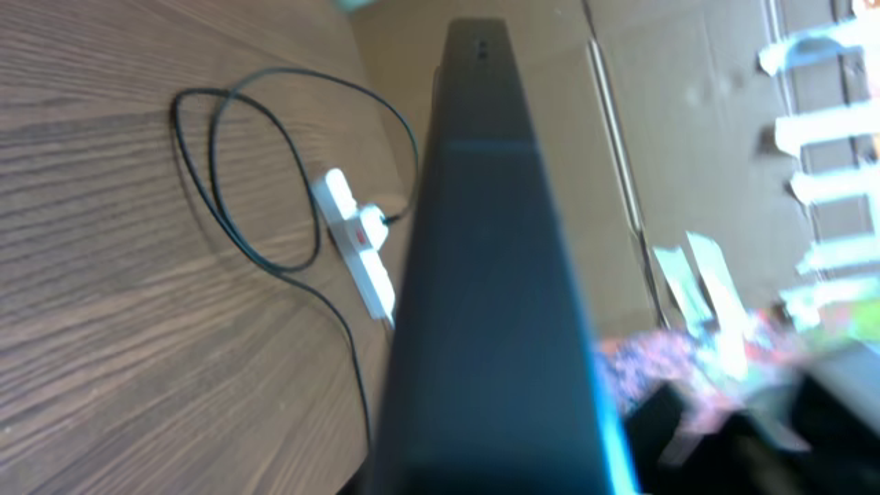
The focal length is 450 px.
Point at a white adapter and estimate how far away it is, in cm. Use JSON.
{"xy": [359, 228], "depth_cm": 54.7}
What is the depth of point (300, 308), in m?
0.453
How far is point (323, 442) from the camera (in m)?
0.430
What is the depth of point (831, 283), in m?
0.880
